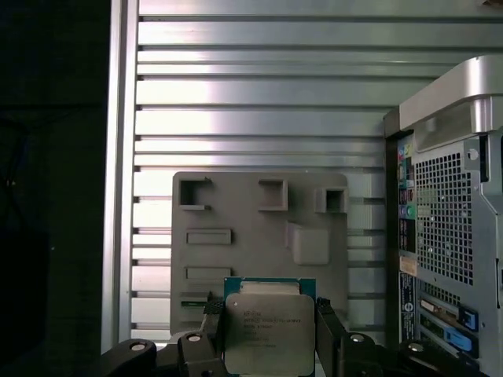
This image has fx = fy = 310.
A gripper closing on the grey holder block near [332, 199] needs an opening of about forty millimetres.
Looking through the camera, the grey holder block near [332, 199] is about three hundred seventy-six millimetres away.
